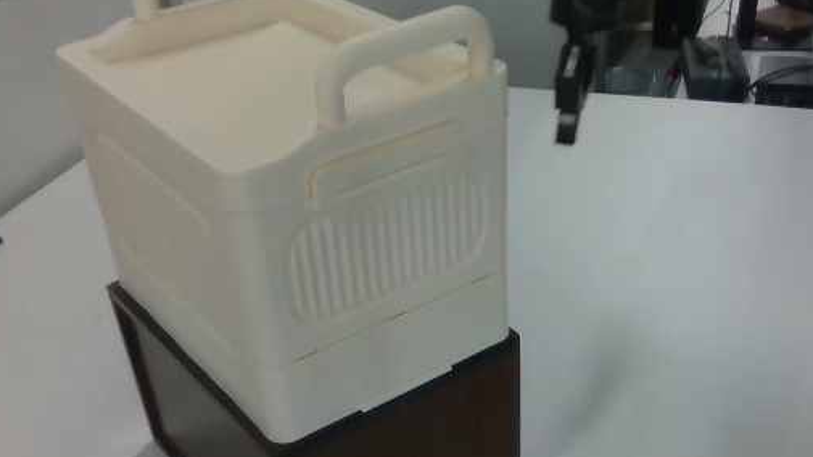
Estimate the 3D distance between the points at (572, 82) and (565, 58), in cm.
2.9
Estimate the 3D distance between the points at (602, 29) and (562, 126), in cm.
11.4
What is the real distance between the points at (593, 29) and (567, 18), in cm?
2.8
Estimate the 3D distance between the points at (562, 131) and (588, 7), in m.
0.14
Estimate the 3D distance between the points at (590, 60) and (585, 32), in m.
0.04
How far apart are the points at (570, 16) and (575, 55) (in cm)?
3.8
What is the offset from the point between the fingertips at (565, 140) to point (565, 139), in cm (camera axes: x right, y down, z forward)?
-0.2, 0.1, -1.4
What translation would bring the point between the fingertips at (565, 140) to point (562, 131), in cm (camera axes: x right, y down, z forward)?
-0.6, -0.6, -1.9
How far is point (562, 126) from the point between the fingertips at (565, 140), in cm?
2.5
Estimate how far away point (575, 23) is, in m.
0.99
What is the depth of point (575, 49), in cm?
100.1
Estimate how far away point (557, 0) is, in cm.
99.4
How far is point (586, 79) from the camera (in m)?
1.03
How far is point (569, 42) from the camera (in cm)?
99.9
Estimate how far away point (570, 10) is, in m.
0.99
